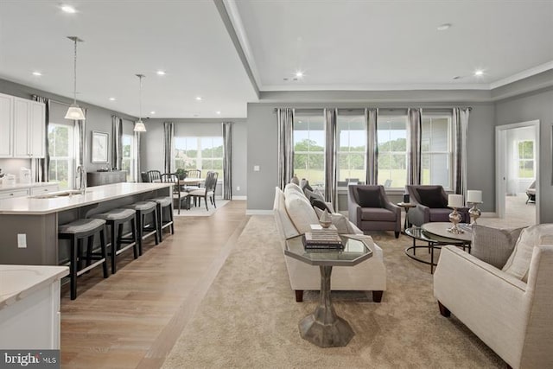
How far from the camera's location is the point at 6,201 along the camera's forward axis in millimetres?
2846

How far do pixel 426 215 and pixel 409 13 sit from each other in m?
2.87

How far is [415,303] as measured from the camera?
2.52m

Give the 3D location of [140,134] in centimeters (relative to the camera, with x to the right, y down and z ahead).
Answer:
(-457, -168, 980)

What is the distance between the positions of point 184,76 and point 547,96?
22.3 ft

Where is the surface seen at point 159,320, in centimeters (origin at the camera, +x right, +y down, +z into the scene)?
(-93, 107, 231)

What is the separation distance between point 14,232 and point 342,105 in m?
6.28

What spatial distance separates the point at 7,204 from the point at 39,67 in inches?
115

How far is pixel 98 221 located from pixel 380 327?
282cm

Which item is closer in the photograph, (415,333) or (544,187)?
(415,333)

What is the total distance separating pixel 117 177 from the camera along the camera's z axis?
8.00 metres

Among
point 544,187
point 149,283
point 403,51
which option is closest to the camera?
point 149,283

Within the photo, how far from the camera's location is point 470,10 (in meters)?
3.26

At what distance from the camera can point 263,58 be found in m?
4.81

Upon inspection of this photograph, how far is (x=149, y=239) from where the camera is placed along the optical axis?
471 centimetres

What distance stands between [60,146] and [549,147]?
10.1 metres

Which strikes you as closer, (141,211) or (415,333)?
(415,333)

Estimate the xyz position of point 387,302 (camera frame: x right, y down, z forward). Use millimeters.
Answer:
(970, 1027, 2553)

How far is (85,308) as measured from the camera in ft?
8.15

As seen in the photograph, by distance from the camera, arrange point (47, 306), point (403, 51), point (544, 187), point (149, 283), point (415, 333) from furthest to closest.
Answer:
1. point (544, 187)
2. point (403, 51)
3. point (149, 283)
4. point (415, 333)
5. point (47, 306)

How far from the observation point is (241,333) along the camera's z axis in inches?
81.9

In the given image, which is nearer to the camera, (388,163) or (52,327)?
(52,327)

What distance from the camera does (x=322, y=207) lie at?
360 centimetres
